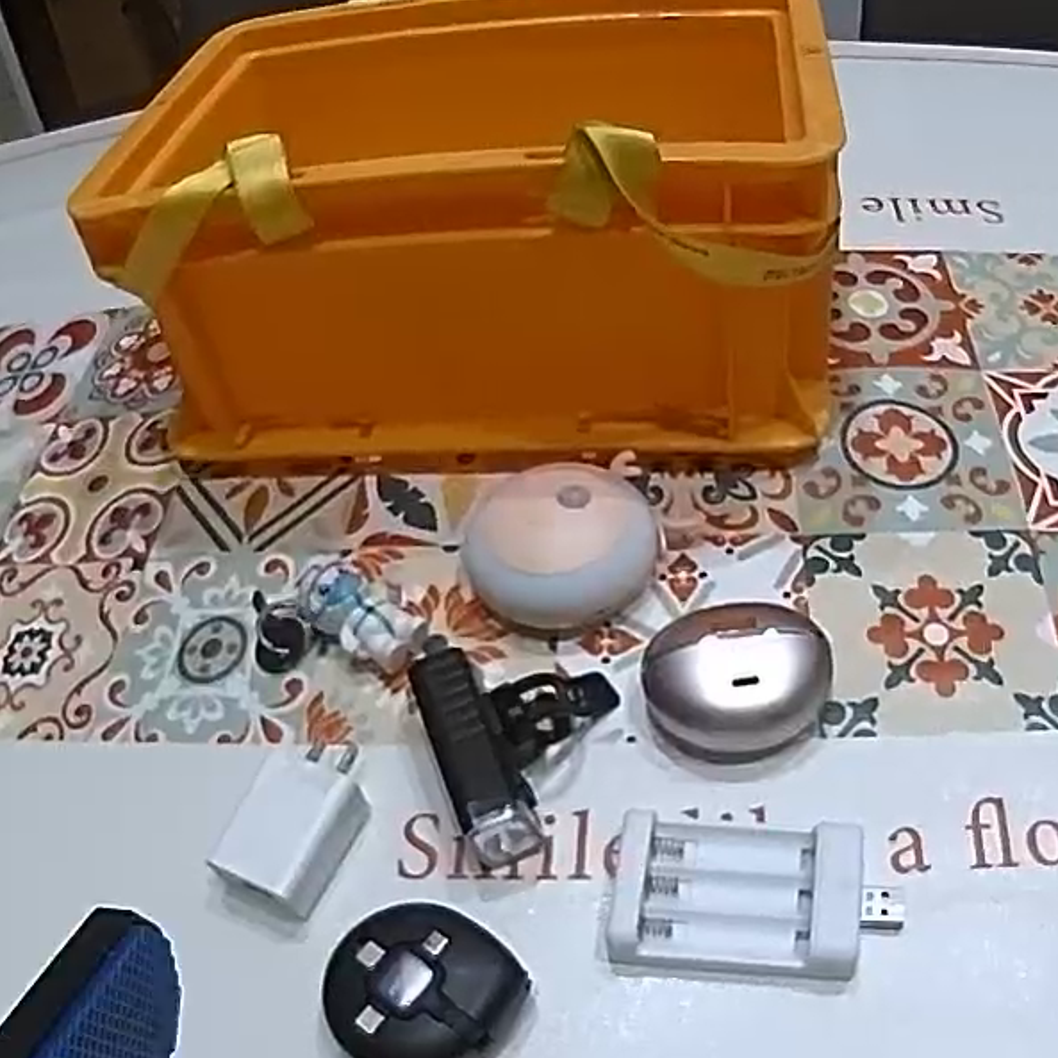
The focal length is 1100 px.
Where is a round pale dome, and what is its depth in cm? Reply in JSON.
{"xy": [562, 545], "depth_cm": 39.3}
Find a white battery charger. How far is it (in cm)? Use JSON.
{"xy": [741, 892], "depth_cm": 33.2}
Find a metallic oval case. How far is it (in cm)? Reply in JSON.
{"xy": [737, 684], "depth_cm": 35.5}
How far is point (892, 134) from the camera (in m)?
0.637
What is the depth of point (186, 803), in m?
0.372
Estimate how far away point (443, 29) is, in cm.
47.4
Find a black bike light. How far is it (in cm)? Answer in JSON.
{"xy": [479, 750], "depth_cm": 34.5}
